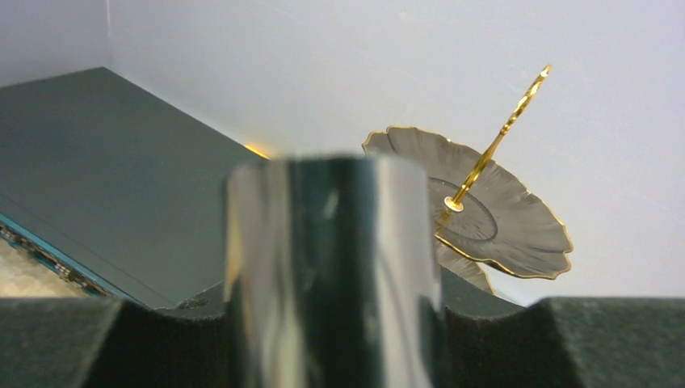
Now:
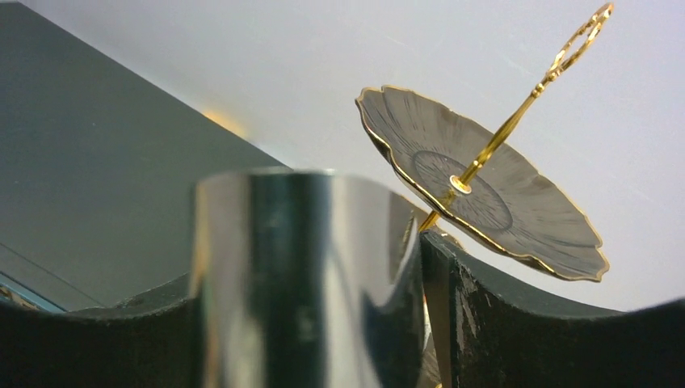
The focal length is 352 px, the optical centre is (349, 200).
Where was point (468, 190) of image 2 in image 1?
[459, 208]
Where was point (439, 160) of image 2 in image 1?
[437, 184]
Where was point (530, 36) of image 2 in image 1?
[528, 65]
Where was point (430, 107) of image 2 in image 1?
[430, 140]
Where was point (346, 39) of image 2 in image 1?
[365, 76]
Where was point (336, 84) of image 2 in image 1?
[359, 115]
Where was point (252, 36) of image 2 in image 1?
[286, 79]
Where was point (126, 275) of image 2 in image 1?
[192, 283]
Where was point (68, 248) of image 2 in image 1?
[149, 262]
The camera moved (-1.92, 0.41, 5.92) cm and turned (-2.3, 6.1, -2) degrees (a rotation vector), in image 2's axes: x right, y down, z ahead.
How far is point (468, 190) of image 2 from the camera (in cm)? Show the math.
In image 1: (459, 208)
Lens distortion: small
Corrected for the turn = (459, 208) rotated by (2.3, -6.1, 2) degrees = (419, 197)
Disparity in x = 419 − 468 = -49 px
Pixels from centre = 419 − 349 = 70 px
Depth = (focal length × move right − pixels from centre × move ahead) ÷ disparity = (352 × (-1.92) − 70 × 5.92) ÷ (-49) = (-675.84 − 414.4) ÷ (-49) = -1090.24 ÷ (-49) = 22.2 cm
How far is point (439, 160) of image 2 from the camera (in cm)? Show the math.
In image 1: (437, 184)
Lens distortion: small
Corrected for the turn = (437, 184) rotated by (2.3, -6.1, 2) degrees = (399, 173)
Disparity in x = 399 − 439 = -40 px
Pixels from centre = 399 − 349 = 50 px
Depth = (focal length × move right − pixels from centre × move ahead) ÷ disparity = (352 × (-1.92) − 50 × 5.92) ÷ (-40) = (-675.84 − 296) ÷ (-40) = -971.84 ÷ (-40) = 24.3 cm
